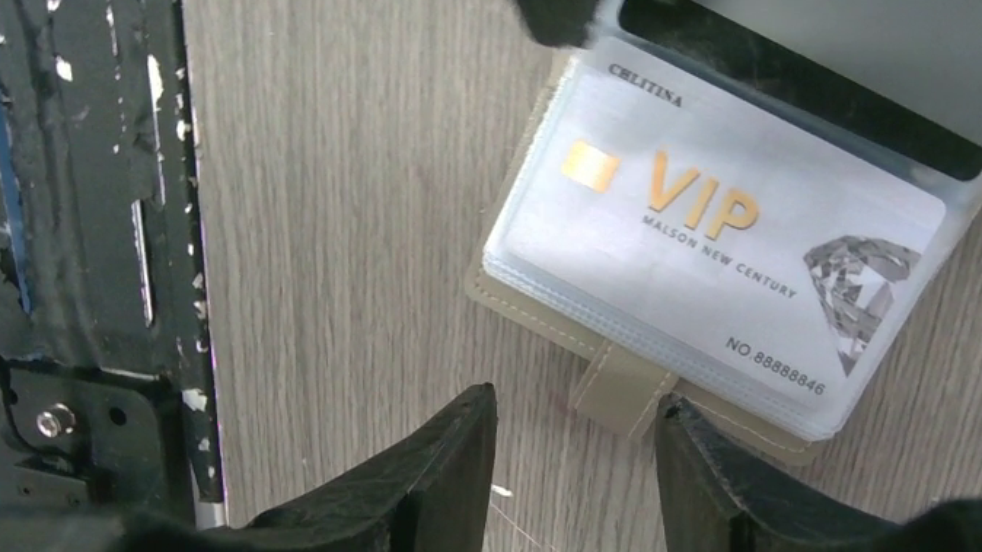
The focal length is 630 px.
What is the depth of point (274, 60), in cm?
16.6
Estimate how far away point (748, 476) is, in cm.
9.2
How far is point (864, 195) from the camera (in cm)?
13.7
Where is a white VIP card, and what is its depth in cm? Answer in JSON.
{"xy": [719, 241], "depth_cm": 14.4}
